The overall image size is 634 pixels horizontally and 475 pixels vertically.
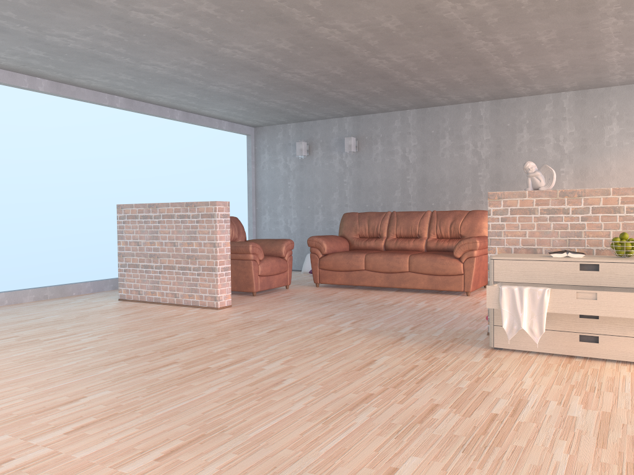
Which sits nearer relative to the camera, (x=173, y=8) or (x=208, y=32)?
(x=173, y=8)

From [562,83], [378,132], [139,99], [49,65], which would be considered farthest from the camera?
[378,132]

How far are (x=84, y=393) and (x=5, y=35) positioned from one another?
11.4 ft

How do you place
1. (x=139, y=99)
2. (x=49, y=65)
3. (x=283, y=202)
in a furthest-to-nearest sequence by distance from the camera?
(x=283, y=202) → (x=139, y=99) → (x=49, y=65)

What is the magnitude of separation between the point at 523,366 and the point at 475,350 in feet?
1.37

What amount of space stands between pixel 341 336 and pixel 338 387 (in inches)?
48.8

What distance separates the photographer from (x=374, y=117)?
8396mm

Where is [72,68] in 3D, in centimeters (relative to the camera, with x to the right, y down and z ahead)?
(-255, -176, 571)

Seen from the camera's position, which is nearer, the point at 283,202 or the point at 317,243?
the point at 317,243

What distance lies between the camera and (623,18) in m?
4.46

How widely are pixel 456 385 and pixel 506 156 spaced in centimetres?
529

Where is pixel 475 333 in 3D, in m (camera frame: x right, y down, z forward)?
(1.19, 0.72, 4.11)

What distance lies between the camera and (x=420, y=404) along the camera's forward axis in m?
2.56

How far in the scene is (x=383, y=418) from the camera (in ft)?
7.85

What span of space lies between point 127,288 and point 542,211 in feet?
14.0

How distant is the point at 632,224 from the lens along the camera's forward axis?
3.57 m

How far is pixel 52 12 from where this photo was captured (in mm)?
4187

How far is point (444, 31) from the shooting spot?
471 centimetres

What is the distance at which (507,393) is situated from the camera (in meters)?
2.72

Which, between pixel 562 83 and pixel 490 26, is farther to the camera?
pixel 562 83

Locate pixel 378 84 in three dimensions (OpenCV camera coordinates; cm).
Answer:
(73, -183, 655)

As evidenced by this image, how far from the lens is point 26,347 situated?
3.83 meters

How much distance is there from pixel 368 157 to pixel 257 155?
2.10 metres
